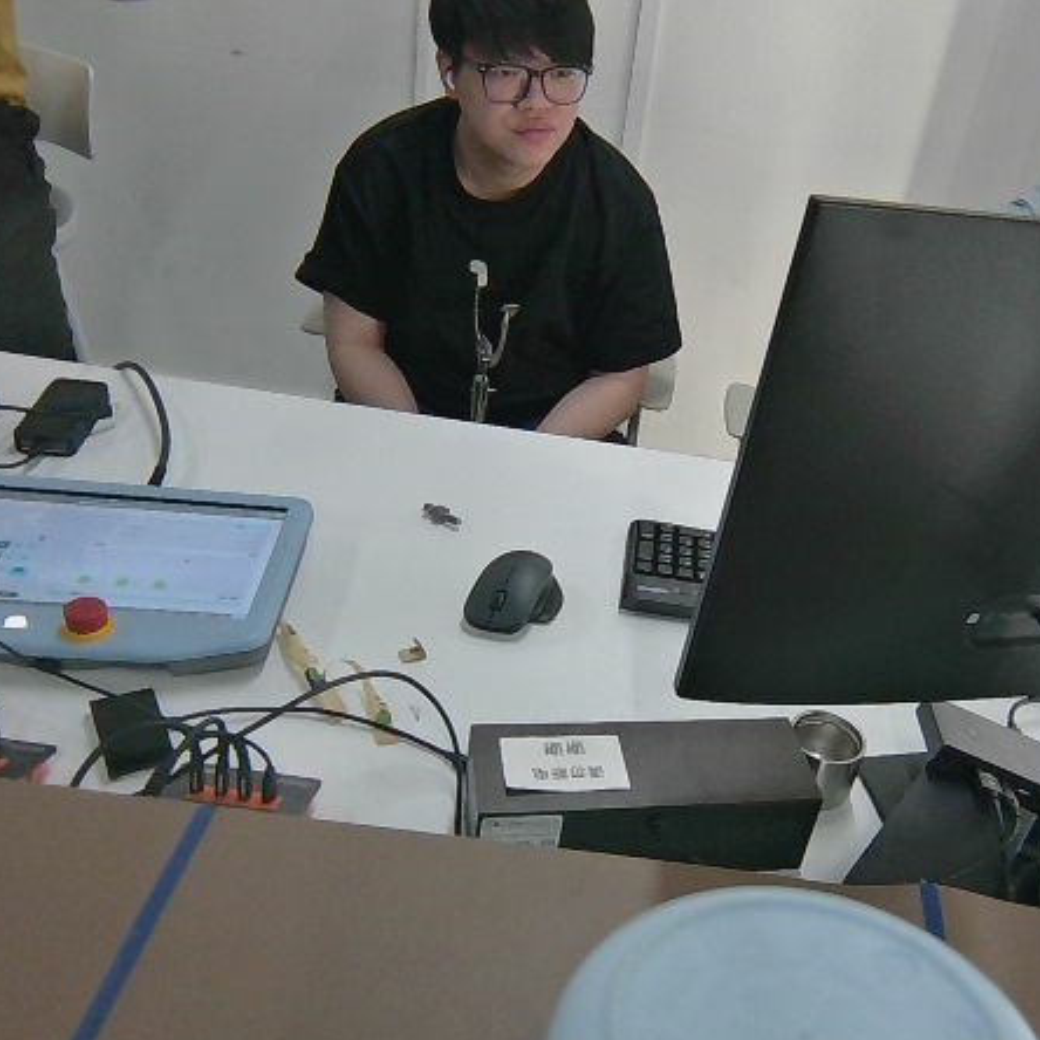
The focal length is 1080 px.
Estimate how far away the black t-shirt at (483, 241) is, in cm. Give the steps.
Physical size ≈ 45.8 cm
Opposite edges: (375, 127), (607, 372)
Size in pixels = sqrt((607 - 375)^2 + (372 - 127)^2) = 337 px
Distance from the camera = focal length * physical size / size in pixels = 1080 * 45.8 / 337 = 146.8 cm
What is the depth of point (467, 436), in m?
1.183
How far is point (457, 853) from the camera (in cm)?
58.2
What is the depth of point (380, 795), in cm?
74.4
